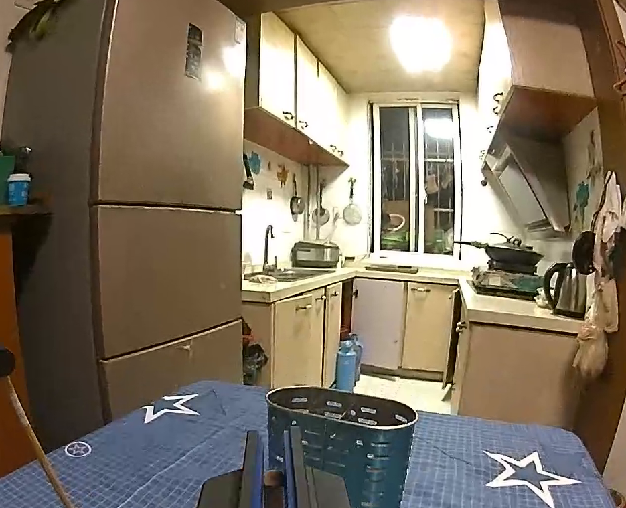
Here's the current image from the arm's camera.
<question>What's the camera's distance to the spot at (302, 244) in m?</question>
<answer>3.26 m</answer>
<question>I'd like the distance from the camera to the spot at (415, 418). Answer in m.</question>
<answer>0.36 m</answer>
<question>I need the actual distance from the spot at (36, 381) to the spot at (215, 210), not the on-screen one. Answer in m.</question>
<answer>0.73 m</answer>
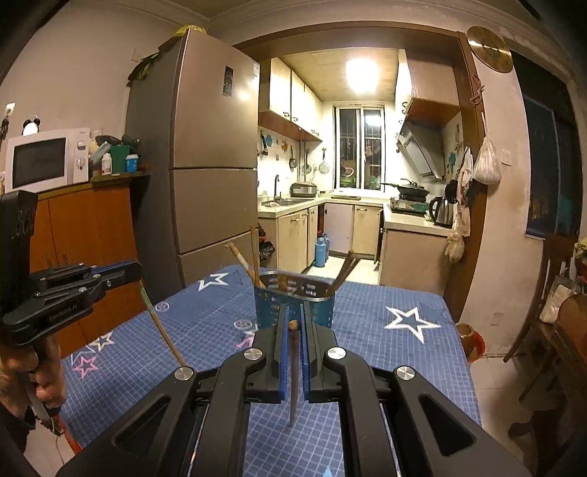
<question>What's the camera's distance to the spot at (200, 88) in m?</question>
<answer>0.73 m</answer>
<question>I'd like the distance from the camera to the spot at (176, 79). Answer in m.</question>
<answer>0.64 m</answer>
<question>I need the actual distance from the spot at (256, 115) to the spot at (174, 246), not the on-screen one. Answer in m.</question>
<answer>0.85 m</answer>
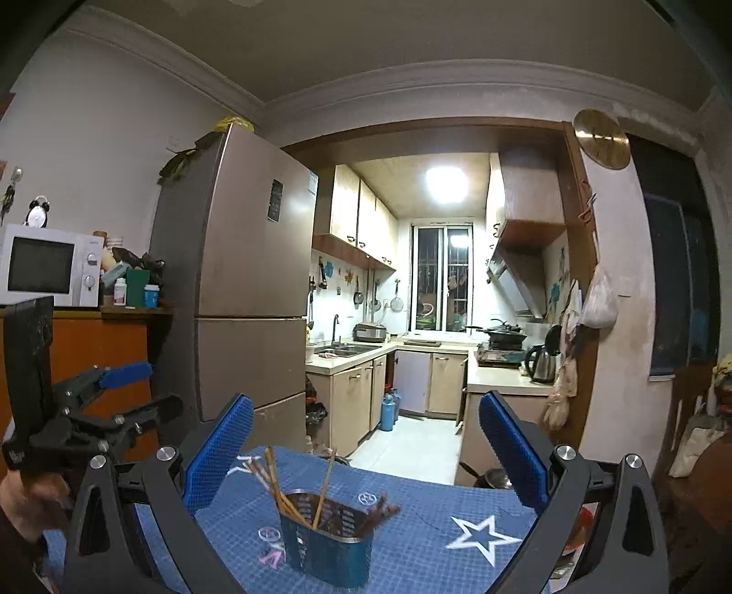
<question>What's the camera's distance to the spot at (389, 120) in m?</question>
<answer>1.26 m</answer>
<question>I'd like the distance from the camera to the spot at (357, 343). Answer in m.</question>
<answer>2.91 m</answer>
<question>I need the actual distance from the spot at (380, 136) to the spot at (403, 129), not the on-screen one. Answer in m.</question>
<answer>0.13 m</answer>
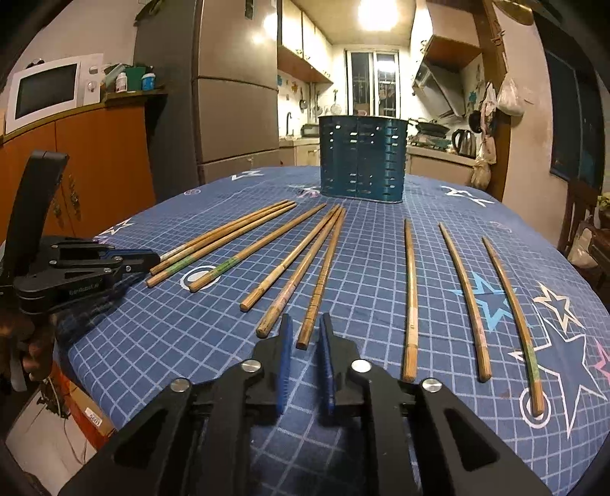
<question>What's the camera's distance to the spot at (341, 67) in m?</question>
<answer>2.52 m</answer>
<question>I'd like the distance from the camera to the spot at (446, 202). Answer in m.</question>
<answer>0.38 m</answer>
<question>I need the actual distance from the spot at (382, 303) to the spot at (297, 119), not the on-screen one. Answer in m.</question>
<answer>3.18 m</answer>
